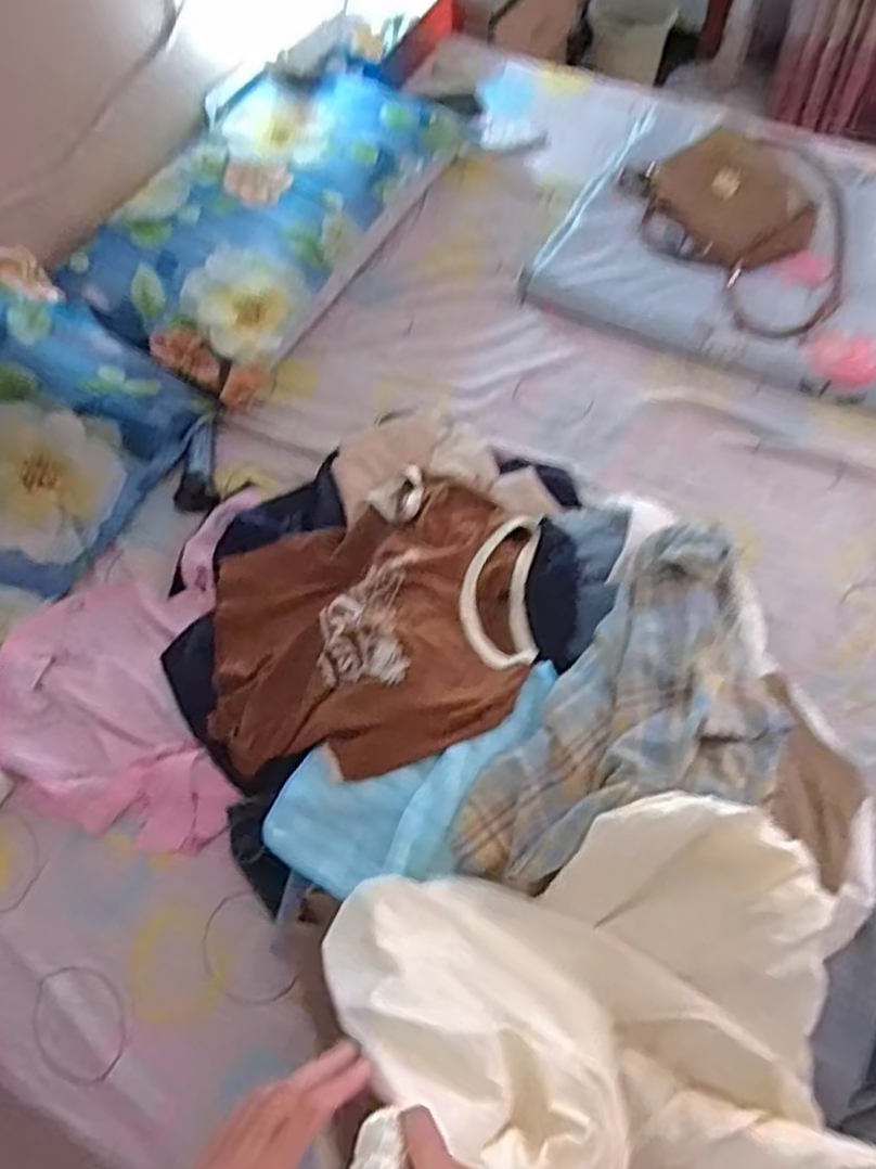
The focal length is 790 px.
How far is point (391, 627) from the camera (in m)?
0.868
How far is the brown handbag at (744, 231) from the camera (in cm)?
128.4
